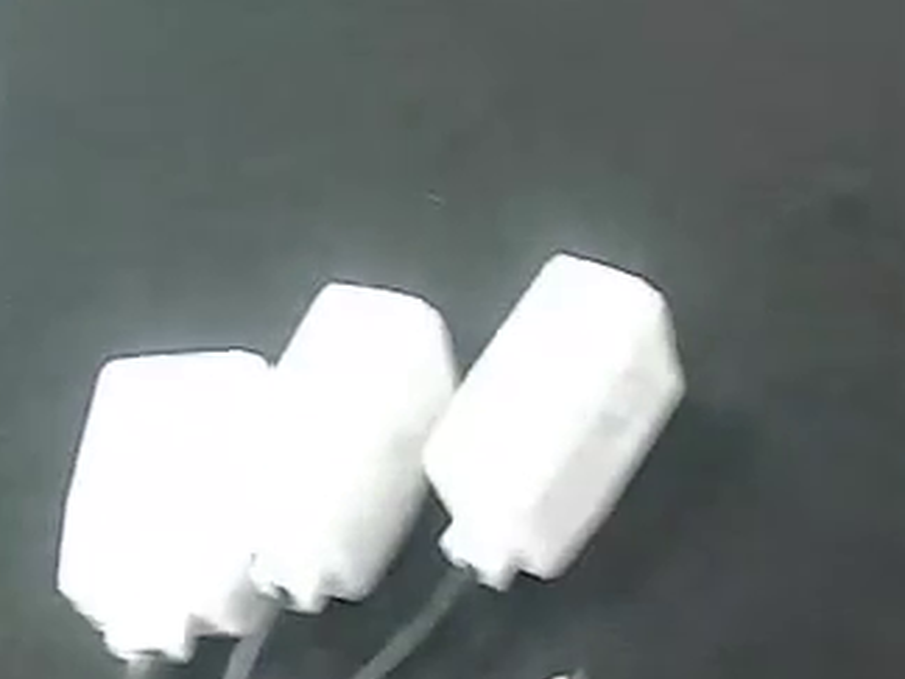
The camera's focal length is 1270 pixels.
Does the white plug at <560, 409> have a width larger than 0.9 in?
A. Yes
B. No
A
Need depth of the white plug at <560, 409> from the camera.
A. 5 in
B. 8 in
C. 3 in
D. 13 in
B
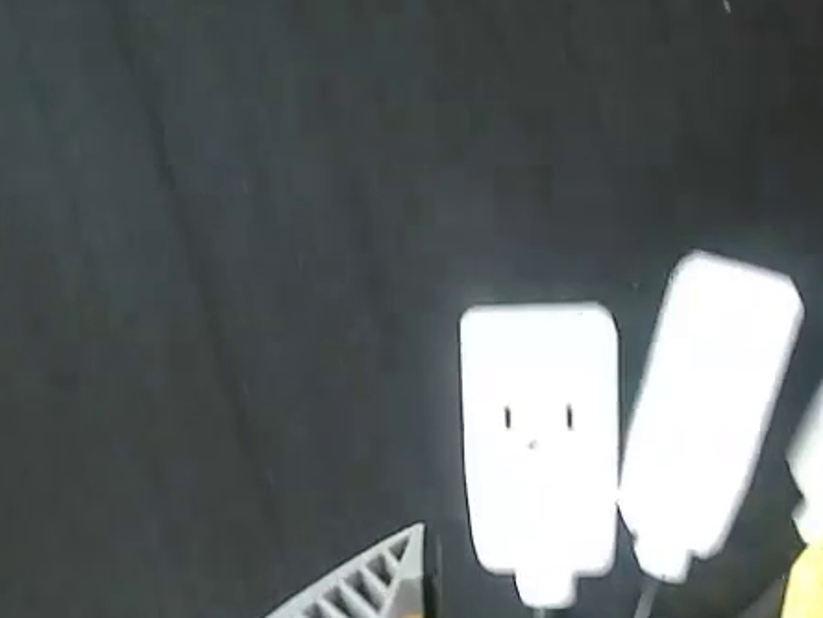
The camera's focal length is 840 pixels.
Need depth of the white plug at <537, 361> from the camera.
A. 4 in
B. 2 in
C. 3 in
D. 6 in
D
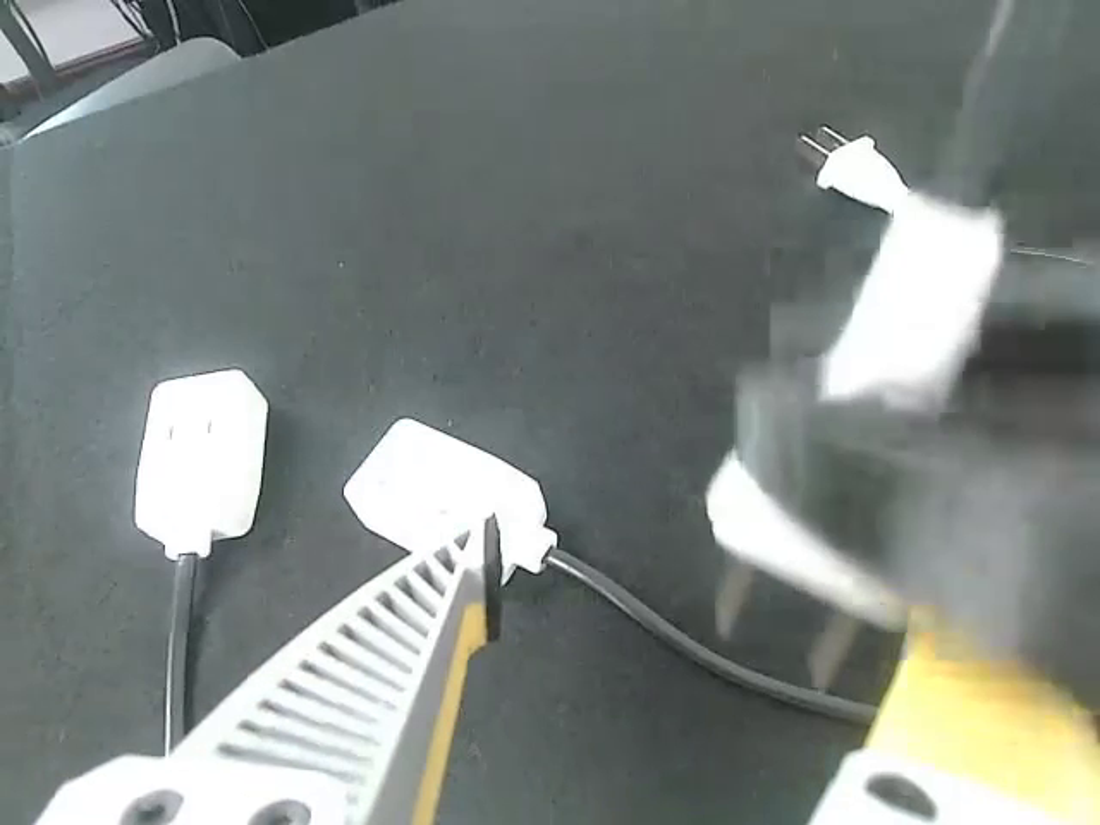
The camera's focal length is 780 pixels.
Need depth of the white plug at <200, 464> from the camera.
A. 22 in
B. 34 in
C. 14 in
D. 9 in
D
